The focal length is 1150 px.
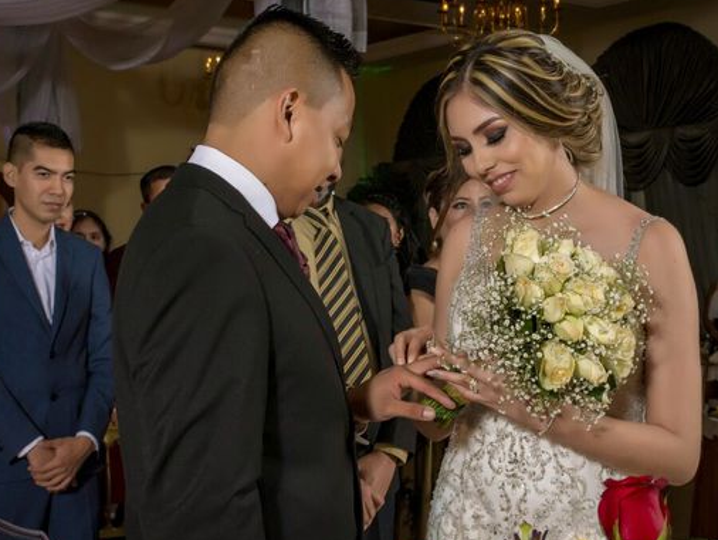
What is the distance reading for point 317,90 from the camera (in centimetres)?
191

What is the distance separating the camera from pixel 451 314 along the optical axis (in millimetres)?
2650

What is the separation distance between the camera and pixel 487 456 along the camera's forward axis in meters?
2.60

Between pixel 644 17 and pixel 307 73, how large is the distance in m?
12.2

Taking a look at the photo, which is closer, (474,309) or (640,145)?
(474,309)

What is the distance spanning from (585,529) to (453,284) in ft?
2.07

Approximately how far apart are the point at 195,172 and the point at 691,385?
115 centimetres

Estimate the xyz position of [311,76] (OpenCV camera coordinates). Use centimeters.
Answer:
(-8, -32, 191)

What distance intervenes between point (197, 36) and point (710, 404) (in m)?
3.78

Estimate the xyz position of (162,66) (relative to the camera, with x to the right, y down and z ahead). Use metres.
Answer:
(-2.50, -2.59, 14.63)

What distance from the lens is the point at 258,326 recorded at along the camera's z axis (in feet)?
5.41

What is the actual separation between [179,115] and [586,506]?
1294 centimetres

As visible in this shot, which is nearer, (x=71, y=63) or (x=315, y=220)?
(x=315, y=220)

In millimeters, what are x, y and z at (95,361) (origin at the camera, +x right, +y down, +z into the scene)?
(-887, 308, 3880)

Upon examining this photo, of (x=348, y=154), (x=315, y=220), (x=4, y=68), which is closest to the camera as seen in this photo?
(x=315, y=220)

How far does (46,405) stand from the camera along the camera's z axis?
3727 mm

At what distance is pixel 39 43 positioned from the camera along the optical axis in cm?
673

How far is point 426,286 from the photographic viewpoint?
4.21 meters

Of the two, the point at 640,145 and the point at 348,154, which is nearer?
the point at 640,145

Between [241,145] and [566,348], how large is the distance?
647mm

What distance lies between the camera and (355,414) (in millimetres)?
2412

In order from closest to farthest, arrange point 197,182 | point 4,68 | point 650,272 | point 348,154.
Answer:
point 197,182
point 650,272
point 4,68
point 348,154

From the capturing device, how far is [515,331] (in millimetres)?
2016
